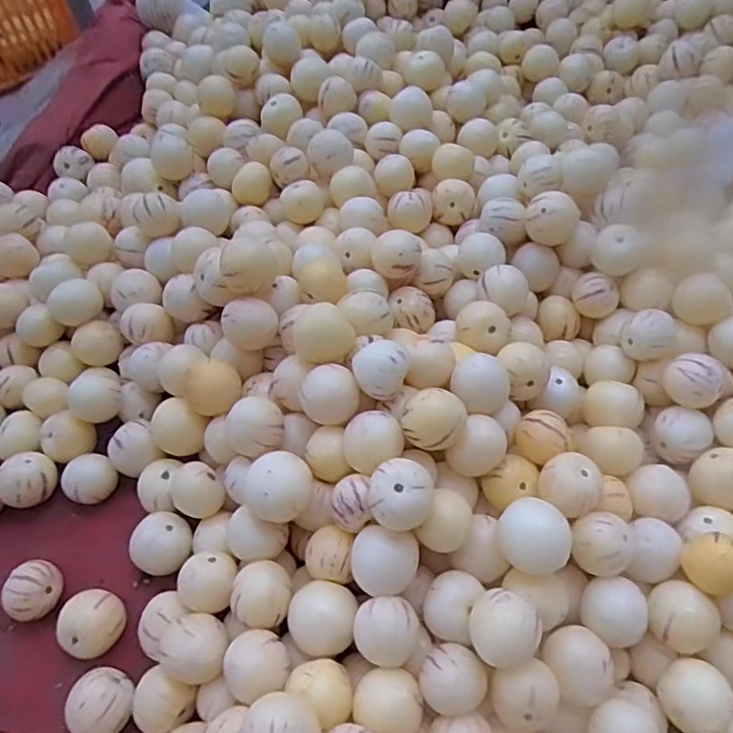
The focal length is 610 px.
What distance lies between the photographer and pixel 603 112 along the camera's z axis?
0.781 meters

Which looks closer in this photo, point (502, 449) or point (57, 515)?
point (502, 449)

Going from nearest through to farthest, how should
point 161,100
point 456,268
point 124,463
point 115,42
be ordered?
point 124,463, point 456,268, point 161,100, point 115,42

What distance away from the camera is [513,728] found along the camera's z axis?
0.425m

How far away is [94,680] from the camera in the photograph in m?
0.463

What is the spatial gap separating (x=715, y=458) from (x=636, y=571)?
4.72 inches

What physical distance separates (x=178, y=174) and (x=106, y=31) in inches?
14.29

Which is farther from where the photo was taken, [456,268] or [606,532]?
[456,268]

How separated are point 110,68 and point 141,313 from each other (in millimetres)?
485

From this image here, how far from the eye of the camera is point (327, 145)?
66.9cm

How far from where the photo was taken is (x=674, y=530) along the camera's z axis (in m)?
0.483

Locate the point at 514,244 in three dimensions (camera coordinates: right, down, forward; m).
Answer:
(0.154, -0.127, 0.633)

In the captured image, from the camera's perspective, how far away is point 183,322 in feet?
2.036

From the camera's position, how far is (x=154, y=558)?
51.1 centimetres

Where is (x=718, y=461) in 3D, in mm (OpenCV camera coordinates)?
(291, 78, 502)

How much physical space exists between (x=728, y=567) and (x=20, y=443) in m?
0.633

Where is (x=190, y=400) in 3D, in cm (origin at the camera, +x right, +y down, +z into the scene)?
(-15.7, 3.0, 54.1)

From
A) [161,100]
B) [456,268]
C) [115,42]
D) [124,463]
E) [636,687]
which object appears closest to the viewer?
[636,687]

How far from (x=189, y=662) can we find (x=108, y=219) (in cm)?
47.9

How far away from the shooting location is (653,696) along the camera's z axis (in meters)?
0.450

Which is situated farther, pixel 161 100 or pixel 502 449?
pixel 161 100

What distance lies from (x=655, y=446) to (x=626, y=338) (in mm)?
101

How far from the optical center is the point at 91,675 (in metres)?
0.468
